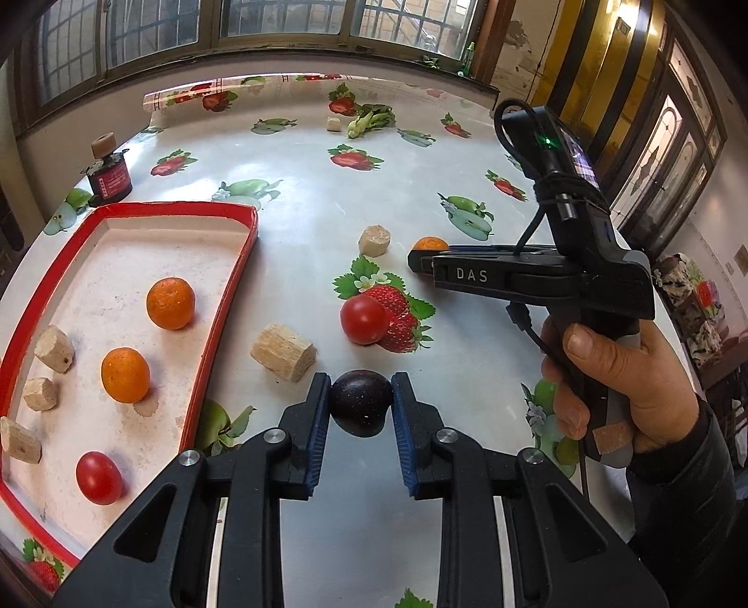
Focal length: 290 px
The dark purple plum located at column 361, row 408 less wide than 1.5 inches? Yes
quick check: the red tomato located at column 365, row 319 or the dark purple plum located at column 361, row 408 closer to cam? Answer in a sentence. It's the dark purple plum.
If you stretched a string from the dark purple plum located at column 361, row 408 straight to the red tomato located at column 365, row 319, how long would it be? Measure in inches. Tell me briefly. About 3.2 inches, straight-line.
